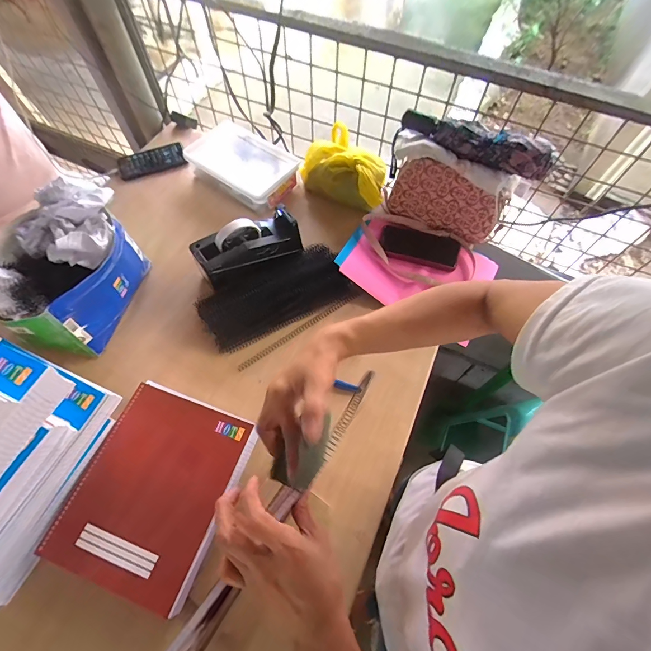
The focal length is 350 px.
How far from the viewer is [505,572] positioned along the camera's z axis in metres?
0.202

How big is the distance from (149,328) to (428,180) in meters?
0.605

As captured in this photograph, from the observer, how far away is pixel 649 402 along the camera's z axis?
18.7 cm

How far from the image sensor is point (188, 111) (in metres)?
0.965

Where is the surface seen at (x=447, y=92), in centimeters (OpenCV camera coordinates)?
(22.2, -42.4, 64.4)

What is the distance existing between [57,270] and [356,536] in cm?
63.6

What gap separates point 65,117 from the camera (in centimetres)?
114.1

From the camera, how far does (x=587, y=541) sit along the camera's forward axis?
18.3 cm

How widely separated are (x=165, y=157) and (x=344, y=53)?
1.641 ft

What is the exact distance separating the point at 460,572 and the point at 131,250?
2.235ft

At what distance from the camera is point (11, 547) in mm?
443

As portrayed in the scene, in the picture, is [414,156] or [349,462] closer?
[349,462]

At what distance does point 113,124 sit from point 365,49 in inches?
32.47

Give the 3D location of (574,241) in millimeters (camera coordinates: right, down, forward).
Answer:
(585, -196, 832)

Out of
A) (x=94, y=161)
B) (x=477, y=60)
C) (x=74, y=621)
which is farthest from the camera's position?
(x=94, y=161)

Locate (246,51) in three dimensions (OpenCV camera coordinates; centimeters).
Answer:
(-16.6, -57.3, 74.1)

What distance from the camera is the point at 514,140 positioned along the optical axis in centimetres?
62.8

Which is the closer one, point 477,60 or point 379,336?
point 379,336

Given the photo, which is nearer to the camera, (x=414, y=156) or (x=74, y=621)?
(x=74, y=621)

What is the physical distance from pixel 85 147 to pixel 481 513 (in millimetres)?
1573

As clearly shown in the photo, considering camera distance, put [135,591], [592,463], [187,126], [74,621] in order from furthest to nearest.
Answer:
[187,126]
[74,621]
[135,591]
[592,463]

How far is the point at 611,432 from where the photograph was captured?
19.8cm

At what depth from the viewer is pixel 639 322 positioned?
0.210 meters
